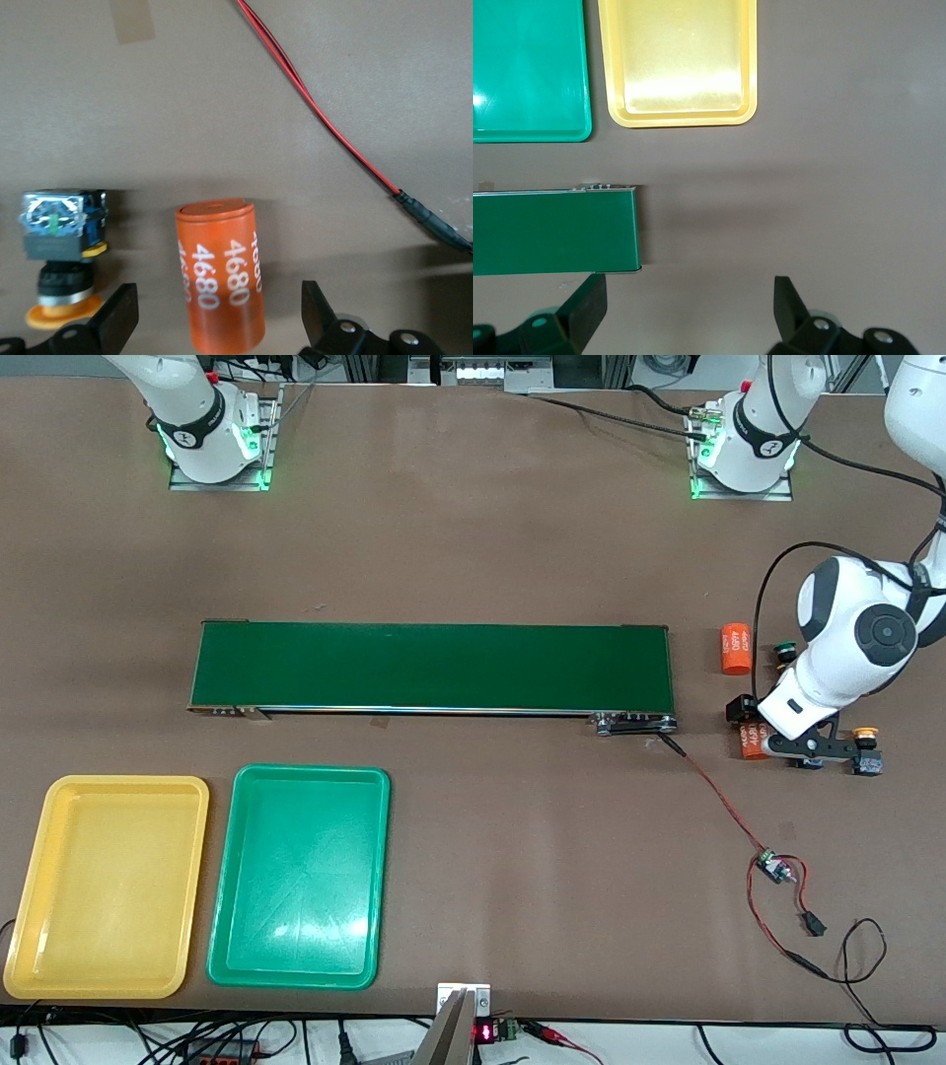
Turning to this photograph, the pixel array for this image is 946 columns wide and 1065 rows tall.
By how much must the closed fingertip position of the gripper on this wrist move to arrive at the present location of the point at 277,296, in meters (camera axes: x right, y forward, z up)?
(0.036, 0.029, -0.016)

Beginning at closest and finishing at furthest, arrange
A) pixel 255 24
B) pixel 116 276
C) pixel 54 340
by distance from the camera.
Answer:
pixel 54 340
pixel 255 24
pixel 116 276

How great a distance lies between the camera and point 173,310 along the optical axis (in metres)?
0.20

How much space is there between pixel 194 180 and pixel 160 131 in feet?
0.12

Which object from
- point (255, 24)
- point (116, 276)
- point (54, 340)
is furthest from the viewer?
point (116, 276)

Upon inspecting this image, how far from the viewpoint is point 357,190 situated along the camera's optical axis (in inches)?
7.26

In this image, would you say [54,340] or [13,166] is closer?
[54,340]

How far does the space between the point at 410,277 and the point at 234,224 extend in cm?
13.0

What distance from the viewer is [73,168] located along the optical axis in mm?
185

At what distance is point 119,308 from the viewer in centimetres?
13.0

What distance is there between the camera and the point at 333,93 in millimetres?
178

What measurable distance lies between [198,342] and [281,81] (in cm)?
16.0

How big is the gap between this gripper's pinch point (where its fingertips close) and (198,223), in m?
0.04

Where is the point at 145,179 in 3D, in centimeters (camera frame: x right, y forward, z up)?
(-6.1, 18.5, 0.1)

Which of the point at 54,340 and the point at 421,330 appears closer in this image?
the point at 54,340

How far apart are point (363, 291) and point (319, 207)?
0.07 metres

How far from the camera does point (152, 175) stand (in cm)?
18.5

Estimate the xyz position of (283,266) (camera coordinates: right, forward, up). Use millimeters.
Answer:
(30, 191, -57)

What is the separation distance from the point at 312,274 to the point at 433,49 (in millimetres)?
161

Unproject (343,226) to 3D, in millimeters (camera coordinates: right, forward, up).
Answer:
(69, 187, -30)

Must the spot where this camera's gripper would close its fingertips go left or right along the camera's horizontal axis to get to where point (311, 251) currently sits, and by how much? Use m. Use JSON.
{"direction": "right", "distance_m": 0.058}

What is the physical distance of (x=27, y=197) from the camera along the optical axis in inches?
6.32

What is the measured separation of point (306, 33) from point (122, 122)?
12.7 centimetres

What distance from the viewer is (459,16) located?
173 mm

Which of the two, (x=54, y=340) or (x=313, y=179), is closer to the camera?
(x=54, y=340)

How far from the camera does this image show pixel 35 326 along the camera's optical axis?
166 millimetres

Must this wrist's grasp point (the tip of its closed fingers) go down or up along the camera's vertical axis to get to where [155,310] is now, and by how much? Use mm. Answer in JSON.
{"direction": "down", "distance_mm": 26}
